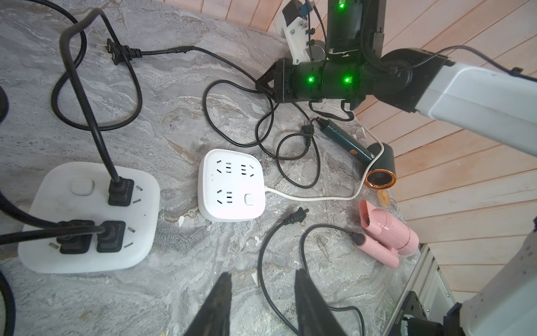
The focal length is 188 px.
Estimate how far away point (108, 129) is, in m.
0.23
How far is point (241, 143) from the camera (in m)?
0.34
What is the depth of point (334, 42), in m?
0.25
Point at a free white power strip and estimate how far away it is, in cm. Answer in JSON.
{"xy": [232, 208], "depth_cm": 25.6}
